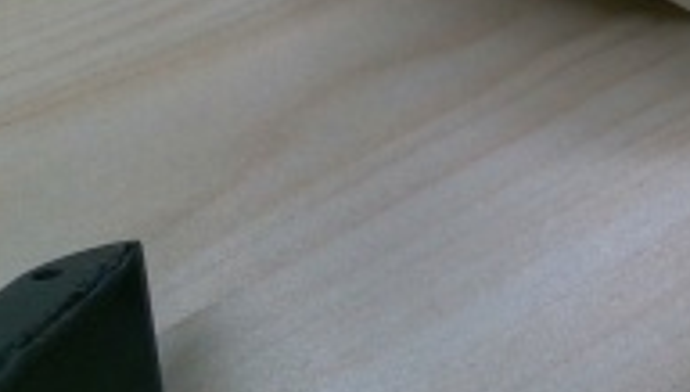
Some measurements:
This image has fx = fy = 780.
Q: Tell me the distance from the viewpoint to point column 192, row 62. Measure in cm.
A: 14.0 cm
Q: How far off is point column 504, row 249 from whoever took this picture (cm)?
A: 11.8 cm
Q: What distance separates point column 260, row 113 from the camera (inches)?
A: 5.3 in
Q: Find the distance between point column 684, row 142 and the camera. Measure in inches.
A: 4.8 in
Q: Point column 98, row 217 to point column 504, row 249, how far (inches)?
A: 2.5 in
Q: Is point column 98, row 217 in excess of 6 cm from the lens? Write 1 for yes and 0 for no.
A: 1
